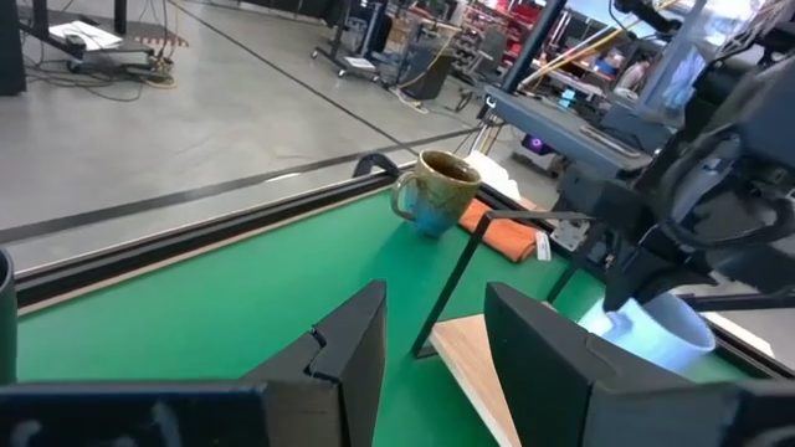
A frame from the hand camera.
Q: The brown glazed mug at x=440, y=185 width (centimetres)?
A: ~9.9 cm
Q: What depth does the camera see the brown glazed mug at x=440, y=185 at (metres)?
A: ~0.567 m
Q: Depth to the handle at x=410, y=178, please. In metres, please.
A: ~0.585 m
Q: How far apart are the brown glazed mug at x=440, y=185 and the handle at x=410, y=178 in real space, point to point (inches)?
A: ~1.9 in
